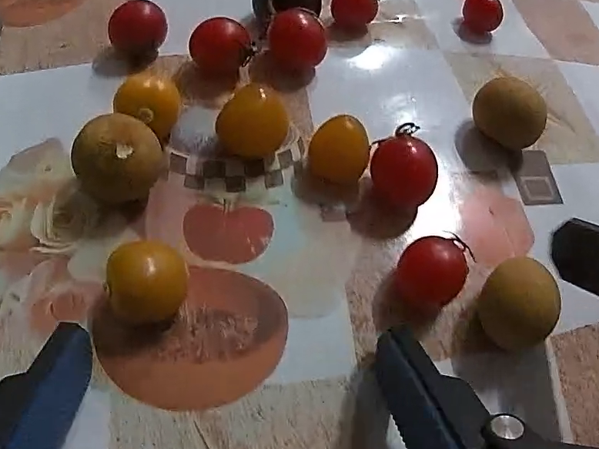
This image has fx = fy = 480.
If we want the yellow fruit at pixel <146, 281> and the red tomato at pixel <430, 273> less likely to touch, which way should the yellow fruit at pixel <146, 281> be nudged sideways in the picture, right or left?
left
If the red tomato at pixel <430, 273> were shoved sideways into the yellow fruit at pixel <146, 281>, which side of the red tomato at pixel <430, 273> would take the hit, left or right, as the camera sees it?
left
